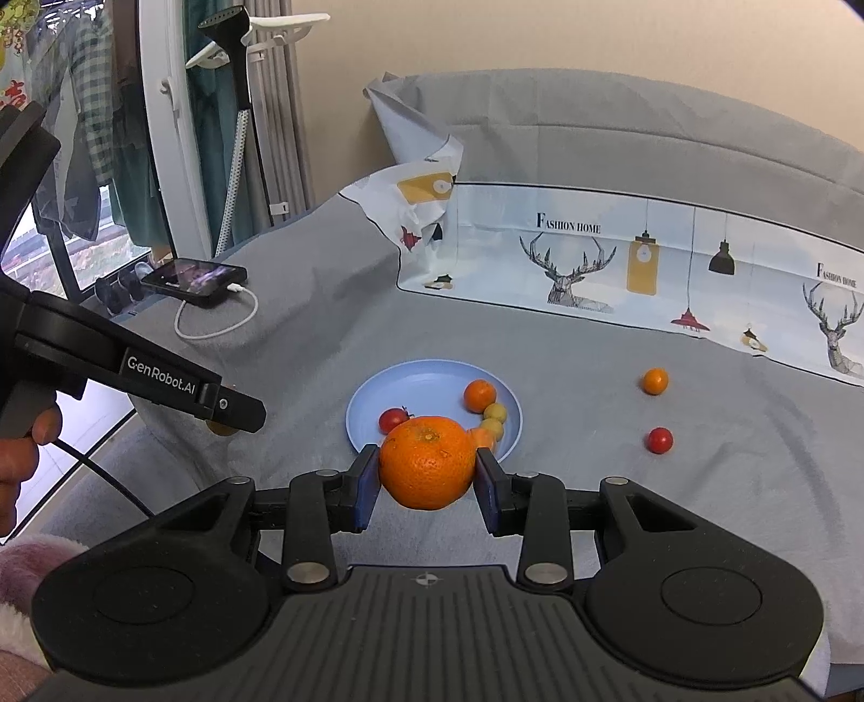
**To push the red cherry tomato at (x=658, y=442) off the farther of the photo's left and right edges, which side of it do I poke, right or left?
[1] left
[2] right**
[2] right

**Flicking between left and right images of a stereo camera here, which would appear to jump less: the large orange mandarin at (x=427, y=457) or the red cherry tomato at (x=658, y=442)?
[1] the large orange mandarin
[2] the red cherry tomato**
[2] the red cherry tomato

**Tap the red cherry tomato at (x=658, y=442) on its left side, camera view. Does the red cherry tomato at (x=658, y=442) end up farther or closer, relative to the large orange mandarin at (x=427, y=457)?
[1] closer
[2] farther**
[2] farther

**Sorting objects by depth in ascending order, with depth measured from the camera, which comes first, the red cherry tomato at (x=658, y=442) or the large orange mandarin at (x=427, y=457)?
[1] the large orange mandarin
[2] the red cherry tomato**
[1] the large orange mandarin

